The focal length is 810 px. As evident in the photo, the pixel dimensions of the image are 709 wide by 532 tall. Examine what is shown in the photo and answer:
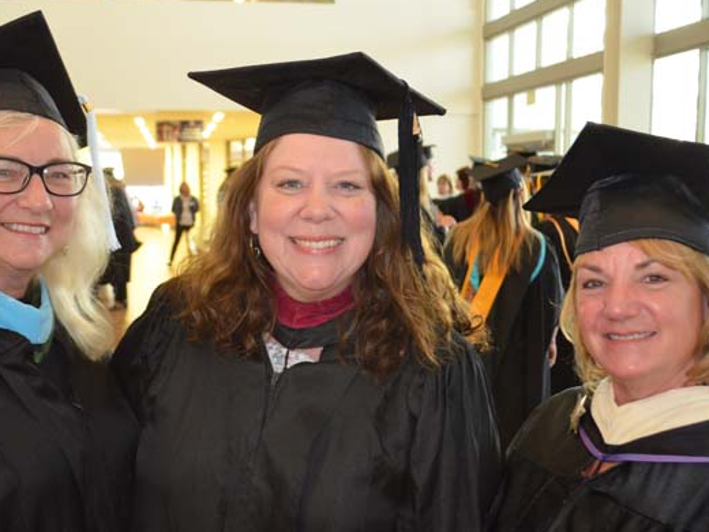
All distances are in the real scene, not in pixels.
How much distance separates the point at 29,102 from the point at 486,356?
3.39 metres

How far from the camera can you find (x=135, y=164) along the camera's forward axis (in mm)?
30222

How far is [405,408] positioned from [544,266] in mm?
3127

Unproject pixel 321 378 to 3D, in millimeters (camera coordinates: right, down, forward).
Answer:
(-77, 259, 1851)

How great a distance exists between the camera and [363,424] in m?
1.80

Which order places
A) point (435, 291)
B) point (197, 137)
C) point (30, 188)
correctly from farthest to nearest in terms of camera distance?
1. point (197, 137)
2. point (435, 291)
3. point (30, 188)

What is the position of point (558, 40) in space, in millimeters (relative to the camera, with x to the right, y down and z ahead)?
(3434, -3809, 13917)

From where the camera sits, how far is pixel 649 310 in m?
1.69

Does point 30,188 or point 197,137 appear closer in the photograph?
point 30,188

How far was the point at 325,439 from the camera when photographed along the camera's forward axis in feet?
5.89

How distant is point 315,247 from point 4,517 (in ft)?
2.80

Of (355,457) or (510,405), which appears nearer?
(355,457)

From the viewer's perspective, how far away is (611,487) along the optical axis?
5.35ft

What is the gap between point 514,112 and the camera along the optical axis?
1558 cm

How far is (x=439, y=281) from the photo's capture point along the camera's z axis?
2.08m

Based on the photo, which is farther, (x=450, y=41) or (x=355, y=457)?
(x=450, y=41)

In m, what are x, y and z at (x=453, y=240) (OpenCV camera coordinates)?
(0.63, -0.16, 5.24)

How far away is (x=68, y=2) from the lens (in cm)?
1488

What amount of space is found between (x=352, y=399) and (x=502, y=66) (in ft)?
50.2

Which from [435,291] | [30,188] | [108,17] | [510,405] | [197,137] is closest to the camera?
[30,188]

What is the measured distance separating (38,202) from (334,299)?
71 centimetres

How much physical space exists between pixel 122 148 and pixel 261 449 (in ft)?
99.9

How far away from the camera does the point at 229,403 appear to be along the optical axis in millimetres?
1851
